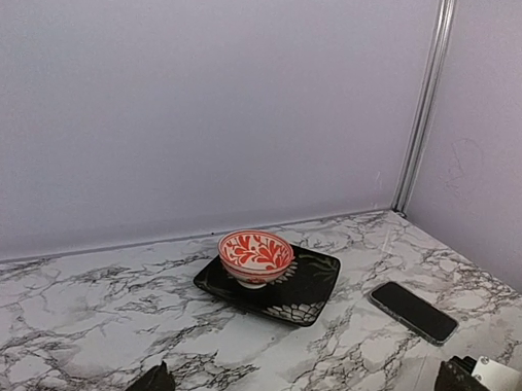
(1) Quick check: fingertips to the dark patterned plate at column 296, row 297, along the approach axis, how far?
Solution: 0.350 meters.
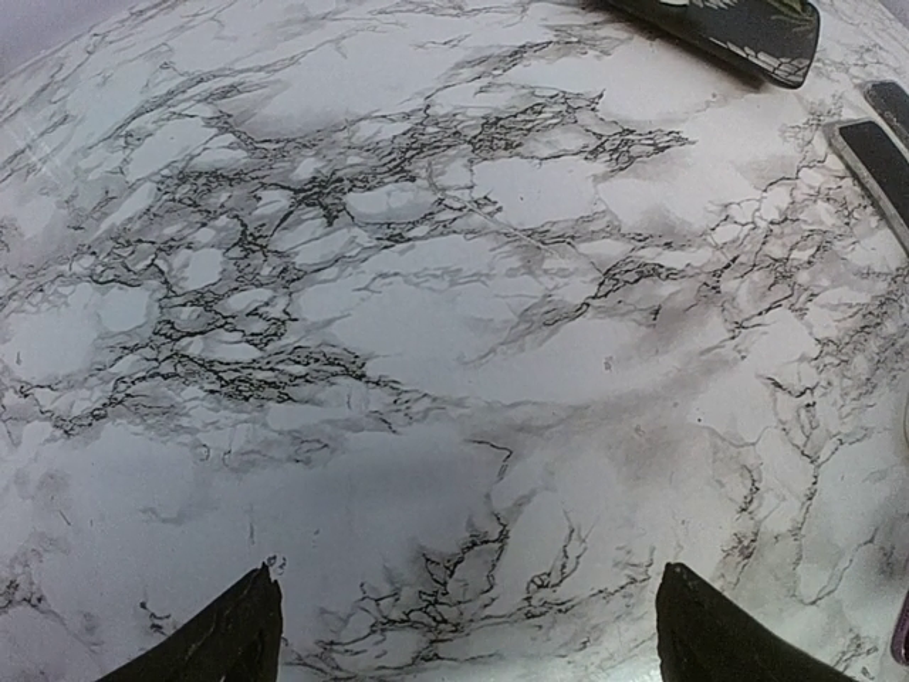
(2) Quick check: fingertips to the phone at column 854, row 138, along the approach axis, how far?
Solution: 0.199 meters.
